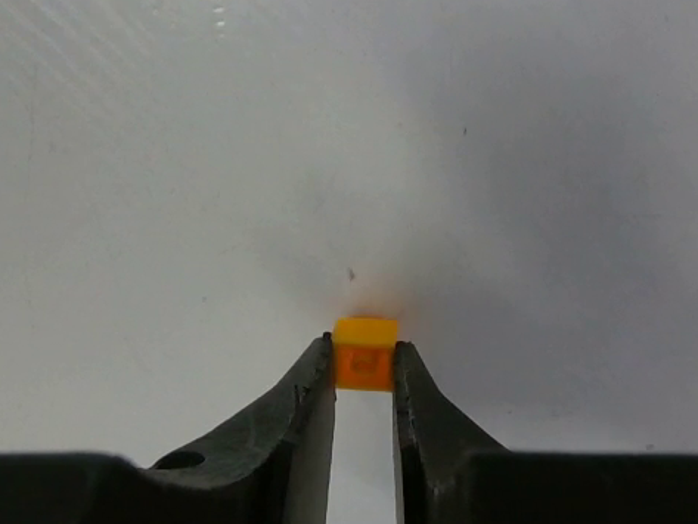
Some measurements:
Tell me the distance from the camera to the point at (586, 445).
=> 170 millimetres, roughly.
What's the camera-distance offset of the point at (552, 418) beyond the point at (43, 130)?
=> Depth difference is 30 millimetres.
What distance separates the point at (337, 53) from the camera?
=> 117 millimetres or so.
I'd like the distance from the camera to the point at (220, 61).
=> I'd say 121 millimetres.
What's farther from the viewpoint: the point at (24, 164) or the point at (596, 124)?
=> The farther one is the point at (24, 164).
